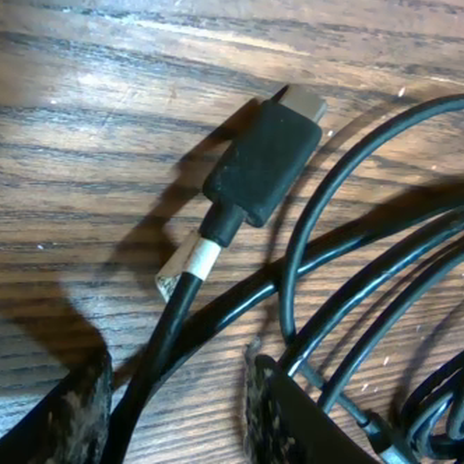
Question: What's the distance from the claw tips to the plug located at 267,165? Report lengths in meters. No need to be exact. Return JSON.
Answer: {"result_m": 0.05}

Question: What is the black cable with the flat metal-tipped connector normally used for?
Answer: Charging devices or transferring data

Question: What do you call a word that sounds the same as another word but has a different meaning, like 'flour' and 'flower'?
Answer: It is called a homophone.

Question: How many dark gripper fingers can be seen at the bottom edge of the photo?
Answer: There are two gripper fingers.

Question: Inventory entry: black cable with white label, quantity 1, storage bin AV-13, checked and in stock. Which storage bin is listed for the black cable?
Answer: Bin AV-13

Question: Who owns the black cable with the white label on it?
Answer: I can't tell from the photo who owns the cable.

